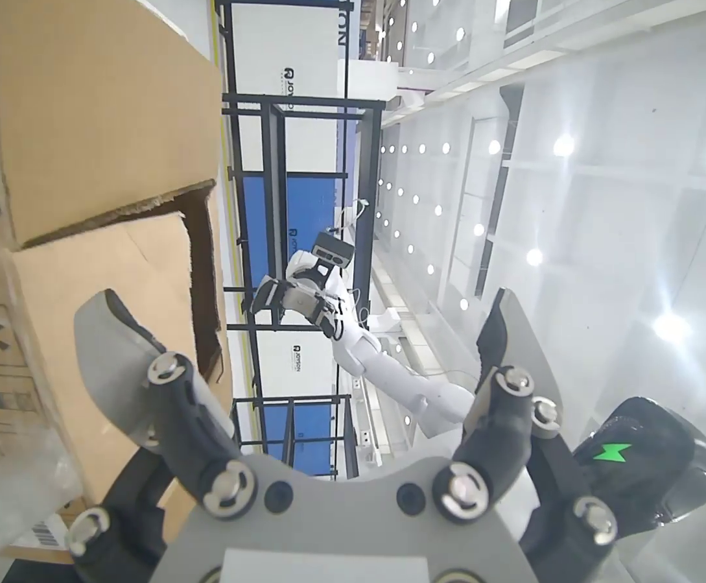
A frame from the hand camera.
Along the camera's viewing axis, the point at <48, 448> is 0.5ft out.
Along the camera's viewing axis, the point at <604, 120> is 12.1ft out.
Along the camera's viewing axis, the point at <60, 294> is 0.5ft out.
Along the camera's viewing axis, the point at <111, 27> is 0.5ft out.
